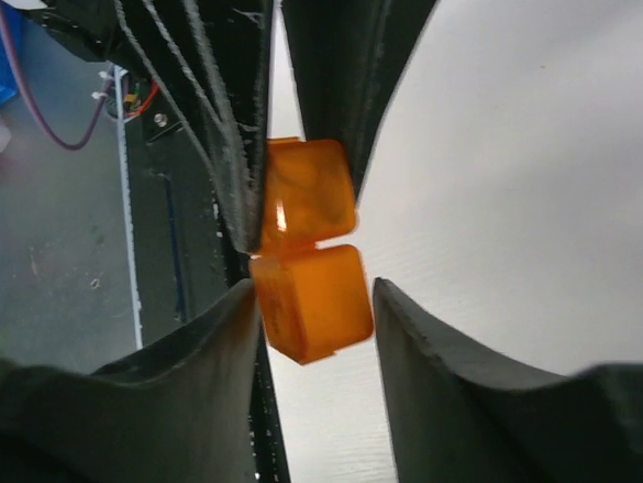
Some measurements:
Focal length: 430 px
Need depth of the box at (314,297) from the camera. about 10.8 cm
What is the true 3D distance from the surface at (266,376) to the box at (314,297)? about 28.0 cm
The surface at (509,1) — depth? about 31.2 cm
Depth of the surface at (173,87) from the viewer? about 12.2 cm
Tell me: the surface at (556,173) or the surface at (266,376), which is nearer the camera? the surface at (556,173)
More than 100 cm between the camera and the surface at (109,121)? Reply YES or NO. NO
